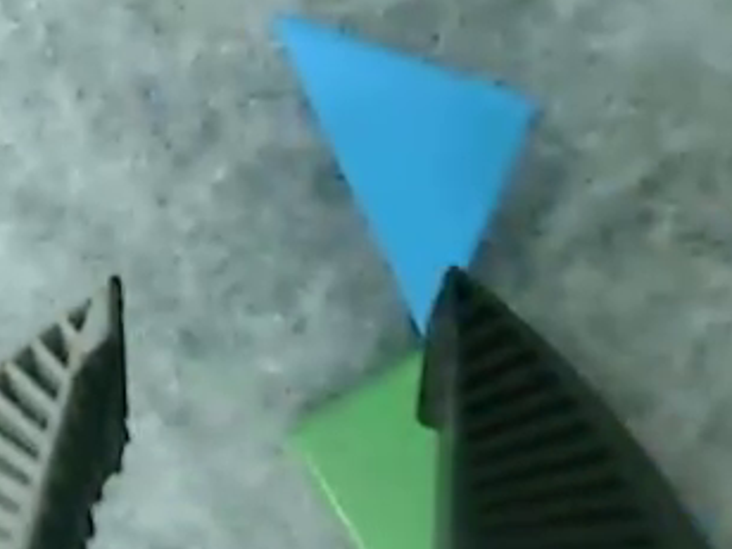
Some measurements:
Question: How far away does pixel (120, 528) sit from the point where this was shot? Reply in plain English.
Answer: The camera sees pixel (120, 528) at a depth of 14.5 centimetres.

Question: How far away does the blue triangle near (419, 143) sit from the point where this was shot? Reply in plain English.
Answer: The camera sees the blue triangle near (419, 143) at a depth of 13.0 centimetres.

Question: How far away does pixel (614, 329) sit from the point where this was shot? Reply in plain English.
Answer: The camera sees pixel (614, 329) at a depth of 14.7 centimetres.

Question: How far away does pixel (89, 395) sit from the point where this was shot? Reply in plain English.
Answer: The camera sees pixel (89, 395) at a depth of 10.6 centimetres.

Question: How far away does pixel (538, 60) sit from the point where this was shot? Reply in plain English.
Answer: The camera sees pixel (538, 60) at a depth of 13.9 centimetres.

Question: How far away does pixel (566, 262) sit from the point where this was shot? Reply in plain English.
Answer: The camera sees pixel (566, 262) at a depth of 14.4 centimetres.

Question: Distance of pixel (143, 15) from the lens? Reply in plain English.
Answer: The distance between the lens and pixel (143, 15) is 13.2 centimetres.

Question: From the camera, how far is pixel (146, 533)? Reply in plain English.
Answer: Pixel (146, 533) lies at roughly 14.6 centimetres from the camera.

